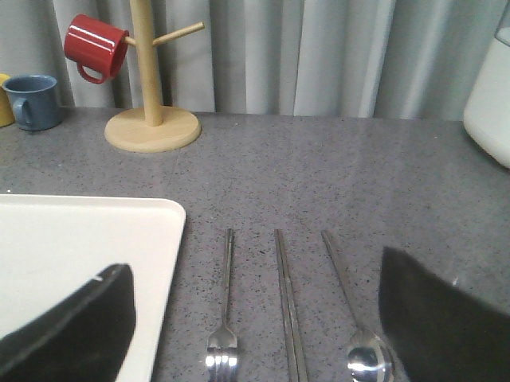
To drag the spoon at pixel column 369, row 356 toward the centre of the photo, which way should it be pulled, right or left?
Left.
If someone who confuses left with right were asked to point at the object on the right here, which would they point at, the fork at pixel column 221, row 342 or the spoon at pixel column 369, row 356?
The fork.
